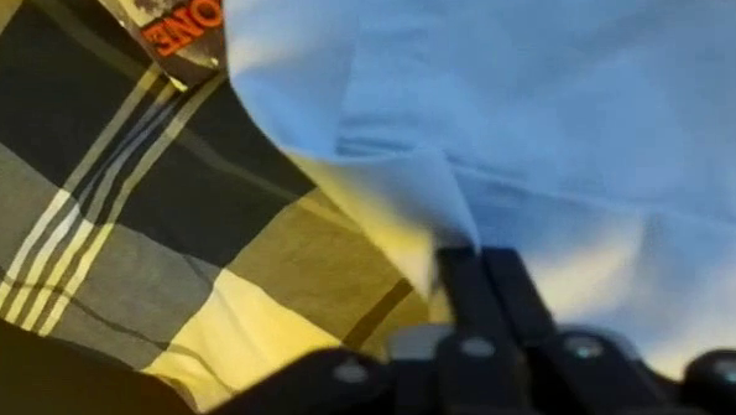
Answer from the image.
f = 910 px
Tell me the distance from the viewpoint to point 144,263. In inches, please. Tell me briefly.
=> The depth of point 144,263 is 17.9 inches.
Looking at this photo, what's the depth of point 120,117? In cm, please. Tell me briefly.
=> The estimated depth of point 120,117 from the camera is 39.7 centimetres.
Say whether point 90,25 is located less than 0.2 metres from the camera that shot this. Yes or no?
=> No.
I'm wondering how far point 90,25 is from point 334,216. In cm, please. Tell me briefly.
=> The segment joining point 334,216 and point 90,25 has a length of 13.3 centimetres.
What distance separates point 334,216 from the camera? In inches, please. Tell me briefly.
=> In this image, the depth of point 334,216 is roughly 16.1 inches.
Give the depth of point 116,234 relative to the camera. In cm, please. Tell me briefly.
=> The camera is separated from point 116,234 by 44.3 centimetres.
